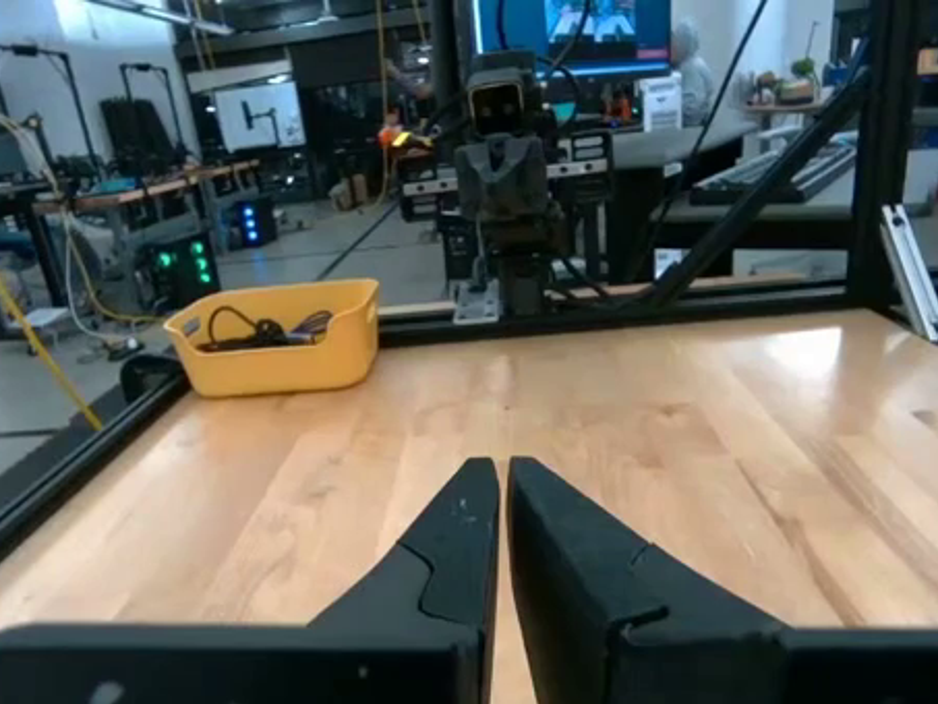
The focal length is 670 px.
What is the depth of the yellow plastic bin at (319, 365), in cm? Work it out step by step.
True span ≈ 19.3 cm
Edge pixels: (177, 349), (375, 331)
Apparent span = √((375 - 177)² + (349 - 331)²) = 199 px
Depth = focal length · true span / apparent span = 670 · 19.3 / 199 = 65.0 cm
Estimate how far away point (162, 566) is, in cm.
41.5
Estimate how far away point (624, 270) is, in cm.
107.5
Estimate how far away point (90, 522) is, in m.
0.475
